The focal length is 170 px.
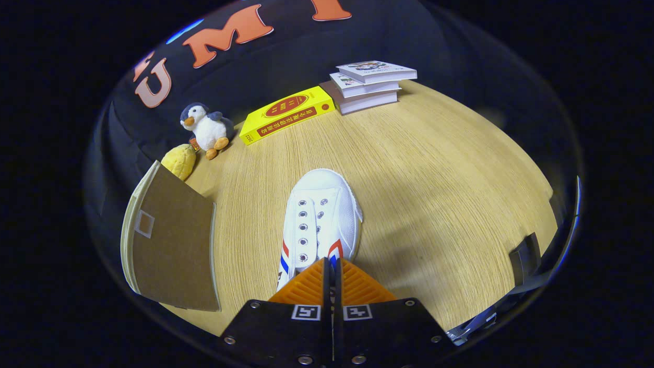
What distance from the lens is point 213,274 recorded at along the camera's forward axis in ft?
0.665

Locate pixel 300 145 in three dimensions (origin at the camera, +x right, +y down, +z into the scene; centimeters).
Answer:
(-5.7, -9.5, 35.7)

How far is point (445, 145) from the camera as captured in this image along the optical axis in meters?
0.231

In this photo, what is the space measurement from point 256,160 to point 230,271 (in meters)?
0.280

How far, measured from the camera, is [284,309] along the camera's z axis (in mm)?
60

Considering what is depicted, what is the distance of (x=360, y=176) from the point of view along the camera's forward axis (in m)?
0.248

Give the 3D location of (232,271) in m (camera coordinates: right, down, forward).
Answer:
(-0.149, 0.154, 0.203)

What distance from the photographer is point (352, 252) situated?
145 mm

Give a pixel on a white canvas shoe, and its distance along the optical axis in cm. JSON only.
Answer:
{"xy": [322, 221], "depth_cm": 16.6}

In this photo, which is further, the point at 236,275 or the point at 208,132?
the point at 208,132

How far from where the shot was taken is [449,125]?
25.9 centimetres

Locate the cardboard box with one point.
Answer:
[169,241]

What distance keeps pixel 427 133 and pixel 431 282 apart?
0.273 m

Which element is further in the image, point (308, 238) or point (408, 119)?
point (408, 119)

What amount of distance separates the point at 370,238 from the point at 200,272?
267mm

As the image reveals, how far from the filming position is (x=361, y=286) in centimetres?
9.1

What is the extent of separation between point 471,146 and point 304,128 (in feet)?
1.209

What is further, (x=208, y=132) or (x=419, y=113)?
(x=208, y=132)

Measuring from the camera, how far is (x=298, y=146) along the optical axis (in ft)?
1.170
